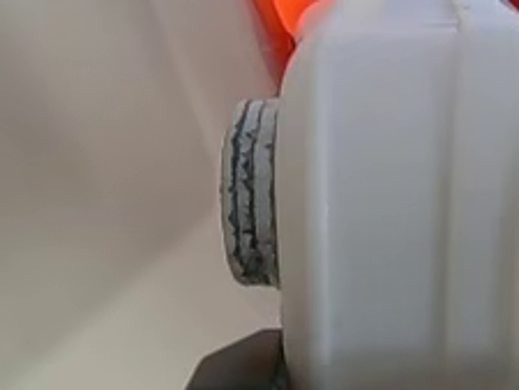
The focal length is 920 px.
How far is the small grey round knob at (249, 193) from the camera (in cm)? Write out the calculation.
True size ≈ 2.1 cm
Edges: (249, 100), (249, 285)
Size in pixels = 285 − 100 = 185 px
Depth = focal length × true size ÷ size in pixels = 920 × 2.1 ÷ 185 = 10.4 cm
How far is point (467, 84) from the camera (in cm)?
8.1
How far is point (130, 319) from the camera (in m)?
0.21
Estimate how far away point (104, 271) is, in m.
0.20
